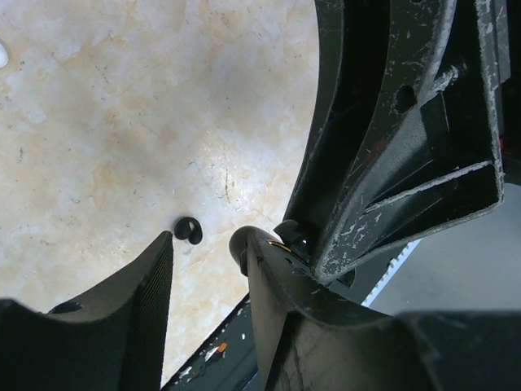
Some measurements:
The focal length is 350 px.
1. Estimate the left/right move needed to align the gripper with the black earbud near [186, 228].
21 mm to the left
2. By how much should the gripper move forward to bring its tips level with the black earbud near [186, 228]?
roughly 94 mm
